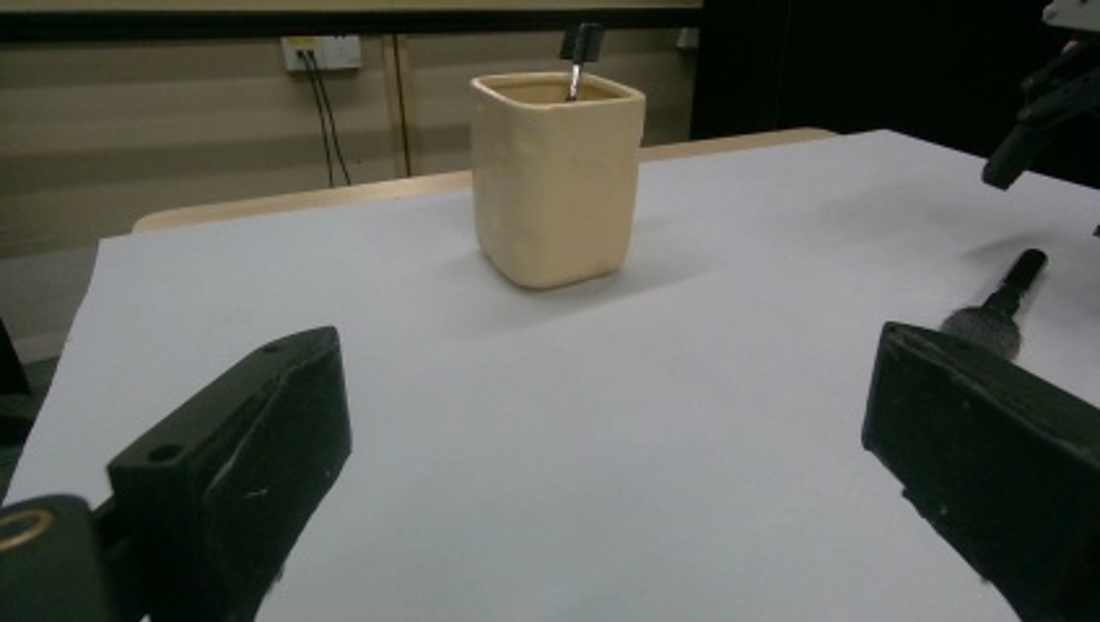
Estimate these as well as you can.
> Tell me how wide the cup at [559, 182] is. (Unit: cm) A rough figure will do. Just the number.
10
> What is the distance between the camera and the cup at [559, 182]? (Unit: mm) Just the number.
297
